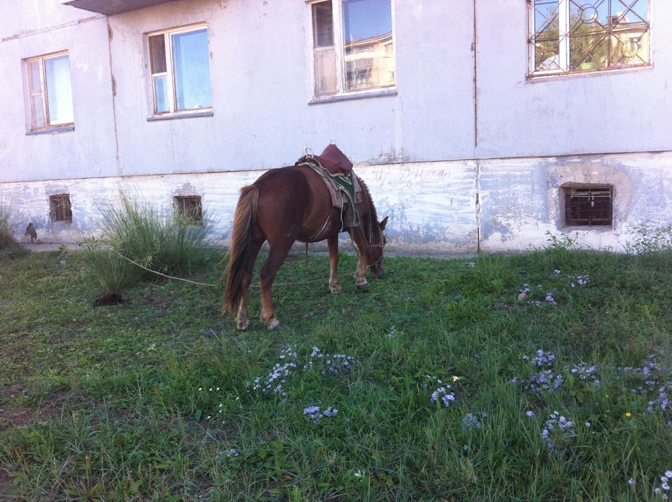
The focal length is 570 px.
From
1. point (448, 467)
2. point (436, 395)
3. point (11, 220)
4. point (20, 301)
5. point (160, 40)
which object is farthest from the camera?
point (11, 220)

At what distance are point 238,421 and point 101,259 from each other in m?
4.32

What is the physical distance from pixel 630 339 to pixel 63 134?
11.1 m

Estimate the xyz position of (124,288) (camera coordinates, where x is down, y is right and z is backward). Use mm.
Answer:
(453, -2542, -6883)

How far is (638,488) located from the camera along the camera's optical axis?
2445 mm

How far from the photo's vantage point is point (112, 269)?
677 cm

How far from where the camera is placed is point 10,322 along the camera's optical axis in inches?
222

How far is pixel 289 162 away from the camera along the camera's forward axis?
29.7 ft

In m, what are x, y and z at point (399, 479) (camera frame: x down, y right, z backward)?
(1.07, 0.30, -2.68)

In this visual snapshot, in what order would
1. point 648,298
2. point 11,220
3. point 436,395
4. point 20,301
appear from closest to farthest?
point 436,395 < point 648,298 < point 20,301 < point 11,220

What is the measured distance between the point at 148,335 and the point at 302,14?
568cm

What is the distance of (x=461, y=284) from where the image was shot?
570 cm

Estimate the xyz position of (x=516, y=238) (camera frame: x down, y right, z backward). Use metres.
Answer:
(-0.16, 2.36, -7.49)

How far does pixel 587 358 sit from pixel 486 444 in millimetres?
1353

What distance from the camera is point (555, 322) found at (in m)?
4.46

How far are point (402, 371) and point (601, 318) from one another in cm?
184

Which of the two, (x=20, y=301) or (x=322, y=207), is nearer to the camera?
(x=322, y=207)

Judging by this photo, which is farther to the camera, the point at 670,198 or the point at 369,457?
the point at 670,198

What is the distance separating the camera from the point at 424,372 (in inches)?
143

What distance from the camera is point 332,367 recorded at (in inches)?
150

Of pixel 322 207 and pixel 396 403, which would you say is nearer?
pixel 396 403

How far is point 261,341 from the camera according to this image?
15.2 feet

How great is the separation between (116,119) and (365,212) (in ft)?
21.7
